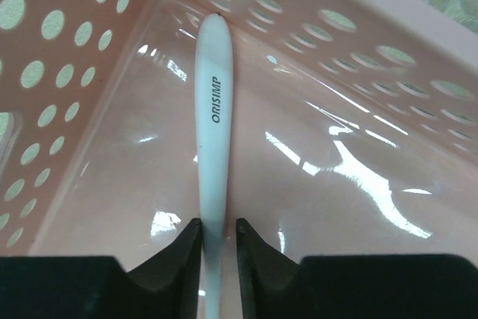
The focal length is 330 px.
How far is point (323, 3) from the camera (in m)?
0.066
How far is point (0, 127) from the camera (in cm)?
14.9
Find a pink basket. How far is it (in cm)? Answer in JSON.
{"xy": [46, 44], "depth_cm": 8.7}
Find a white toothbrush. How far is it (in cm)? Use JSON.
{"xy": [214, 104], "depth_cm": 13.1}
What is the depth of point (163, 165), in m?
0.148
